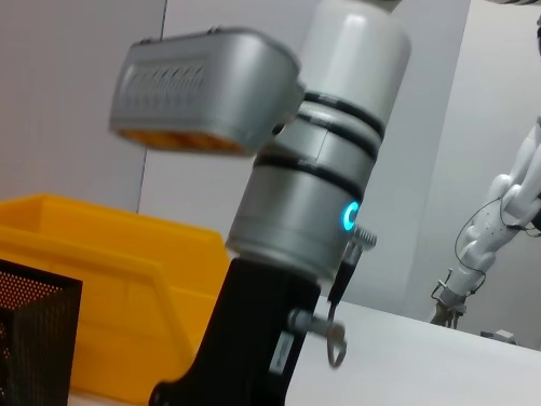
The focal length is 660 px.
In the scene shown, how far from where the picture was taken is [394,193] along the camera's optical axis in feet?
2.896

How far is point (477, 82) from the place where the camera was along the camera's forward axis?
245.5 cm

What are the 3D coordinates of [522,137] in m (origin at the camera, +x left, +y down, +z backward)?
(-0.937, -0.244, -2.453)

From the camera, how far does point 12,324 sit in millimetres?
379

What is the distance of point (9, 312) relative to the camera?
378 mm

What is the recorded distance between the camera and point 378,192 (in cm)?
88.6

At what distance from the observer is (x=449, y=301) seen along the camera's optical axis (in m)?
1.996

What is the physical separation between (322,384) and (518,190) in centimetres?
142.9

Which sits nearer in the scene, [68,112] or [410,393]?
[410,393]

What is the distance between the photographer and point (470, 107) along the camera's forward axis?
247.1 centimetres

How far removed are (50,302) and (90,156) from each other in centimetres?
41.9

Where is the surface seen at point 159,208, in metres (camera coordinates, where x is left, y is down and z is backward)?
(0.160, 0.009, -0.951)

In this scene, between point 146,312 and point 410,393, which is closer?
point 146,312

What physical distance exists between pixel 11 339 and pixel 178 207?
22.37 inches

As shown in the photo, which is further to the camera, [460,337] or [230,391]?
[460,337]

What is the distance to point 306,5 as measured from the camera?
2.865 ft

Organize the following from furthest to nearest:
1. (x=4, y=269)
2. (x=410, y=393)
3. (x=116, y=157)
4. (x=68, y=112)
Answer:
(x=116, y=157)
(x=68, y=112)
(x=410, y=393)
(x=4, y=269)

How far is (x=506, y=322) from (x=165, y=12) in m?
2.062

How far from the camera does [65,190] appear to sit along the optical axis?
0.767 metres

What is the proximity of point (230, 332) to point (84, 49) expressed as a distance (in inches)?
20.70

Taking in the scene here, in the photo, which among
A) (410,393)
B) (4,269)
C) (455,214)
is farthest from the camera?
(455,214)

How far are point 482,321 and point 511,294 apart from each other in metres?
0.152

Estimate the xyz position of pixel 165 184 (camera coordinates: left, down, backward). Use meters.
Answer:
(0.150, -0.027, -0.944)
